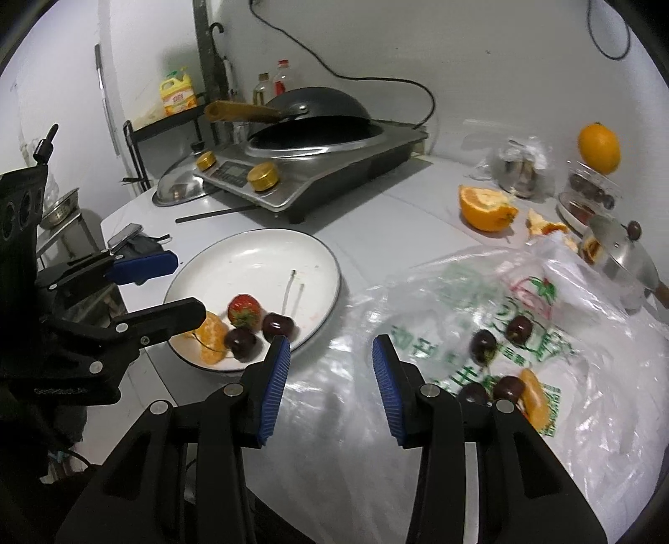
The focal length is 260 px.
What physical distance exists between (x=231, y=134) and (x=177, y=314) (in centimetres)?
110.4

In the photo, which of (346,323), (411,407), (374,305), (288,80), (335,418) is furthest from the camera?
(288,80)

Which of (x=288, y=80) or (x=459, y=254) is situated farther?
(x=288, y=80)

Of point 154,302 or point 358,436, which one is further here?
point 154,302

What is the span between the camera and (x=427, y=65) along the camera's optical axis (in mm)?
430

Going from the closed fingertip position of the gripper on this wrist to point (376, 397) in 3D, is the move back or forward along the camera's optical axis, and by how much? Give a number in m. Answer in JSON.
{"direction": "forward", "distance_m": 0.050}

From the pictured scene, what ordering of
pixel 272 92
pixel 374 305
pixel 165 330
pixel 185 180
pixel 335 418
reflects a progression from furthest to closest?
pixel 272 92 → pixel 185 180 → pixel 374 305 → pixel 335 418 → pixel 165 330

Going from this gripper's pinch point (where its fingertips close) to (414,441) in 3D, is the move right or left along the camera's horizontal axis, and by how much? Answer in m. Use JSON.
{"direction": "right", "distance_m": 0.024}

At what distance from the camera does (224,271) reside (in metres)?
0.291

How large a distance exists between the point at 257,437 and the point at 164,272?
158 mm

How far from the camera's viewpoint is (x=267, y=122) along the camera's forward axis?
39.3 centimetres

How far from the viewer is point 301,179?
0.984 feet

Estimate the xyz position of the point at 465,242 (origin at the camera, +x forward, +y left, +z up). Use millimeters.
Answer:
(310, -180, 42)

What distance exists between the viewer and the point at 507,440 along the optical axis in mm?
48

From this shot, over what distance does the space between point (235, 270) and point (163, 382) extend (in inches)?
6.04

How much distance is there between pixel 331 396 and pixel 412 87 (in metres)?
0.662

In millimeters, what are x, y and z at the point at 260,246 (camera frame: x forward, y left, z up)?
(303, 85, 33)

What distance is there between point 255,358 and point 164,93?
1.120 metres

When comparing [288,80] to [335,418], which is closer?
[335,418]

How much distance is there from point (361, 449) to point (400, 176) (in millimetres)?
469

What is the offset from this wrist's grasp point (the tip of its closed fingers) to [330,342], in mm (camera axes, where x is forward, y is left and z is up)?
(89, 2, -23)

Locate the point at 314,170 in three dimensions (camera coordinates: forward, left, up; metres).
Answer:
(0.313, 0.021, 0.133)

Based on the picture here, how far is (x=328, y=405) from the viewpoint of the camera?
177 millimetres

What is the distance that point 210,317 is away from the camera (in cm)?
20.9

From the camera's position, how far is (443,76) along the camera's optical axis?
426mm

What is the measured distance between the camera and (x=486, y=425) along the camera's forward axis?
60mm

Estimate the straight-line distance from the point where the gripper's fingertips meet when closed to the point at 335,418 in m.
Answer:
0.080
